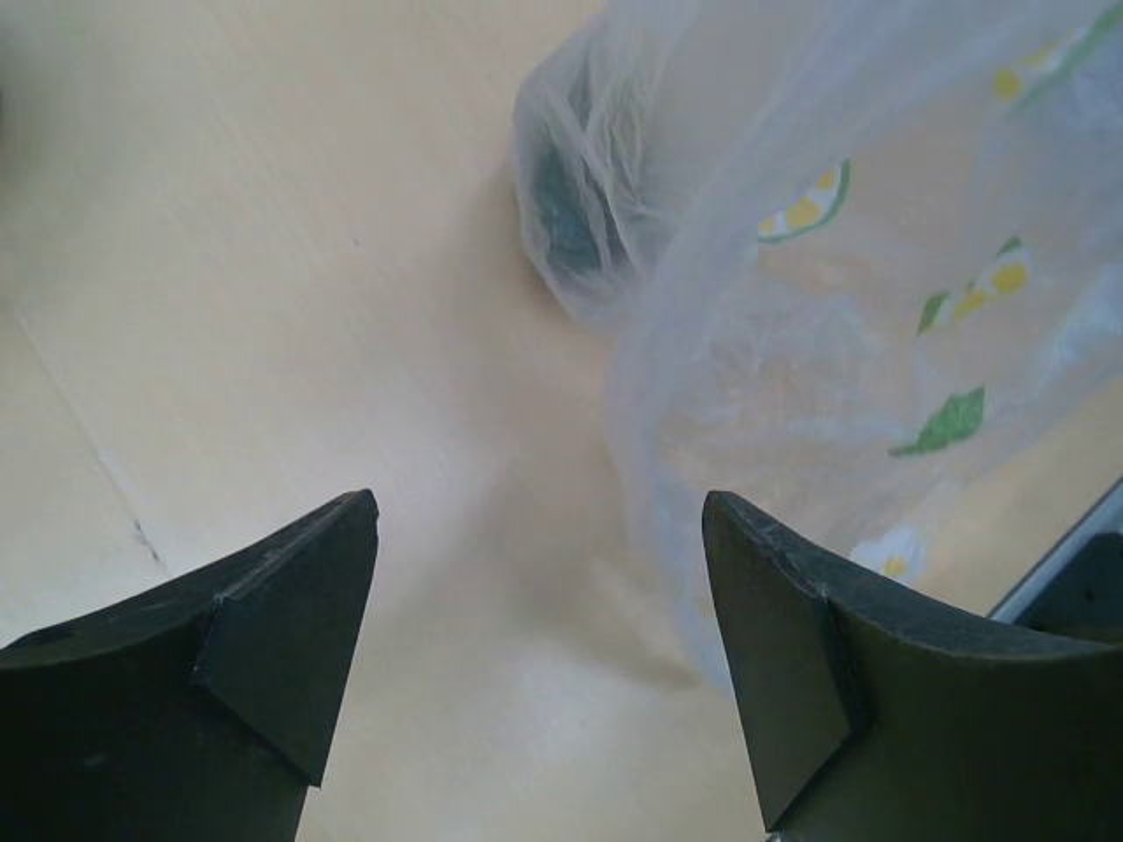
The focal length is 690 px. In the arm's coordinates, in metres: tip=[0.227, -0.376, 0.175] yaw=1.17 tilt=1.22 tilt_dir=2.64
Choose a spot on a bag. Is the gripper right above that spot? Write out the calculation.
Bag: pixel (832, 214)
Going straight down, the gripper lands at: (450, 580)
Gap right in the picture: about 0.200 m
Gap up in the picture: about 0.204 m
Picture right, in the arm's axes = (cos(yaw), sin(yaw)) = (cos(1.17), sin(1.17)) = (0.390, 0.921)
Picture up, in the arm's axes = (-sin(yaw), cos(yaw)) = (-0.921, 0.390)
Move = gap right * picture right + gap up * picture up = 0.200 * (0.390, 0.921) + 0.204 * (-0.921, 0.390) = (-0.110, 0.264) m
New position = tip + move = (0.227, -0.376) + (-0.110, 0.264) = (0.117, -0.112) m
Length of the move = sqrt((-0.110)^2 + 0.264^2) = 0.286 m
Lined up (within 0.02 m)? 0.286 >= 0.02, so no
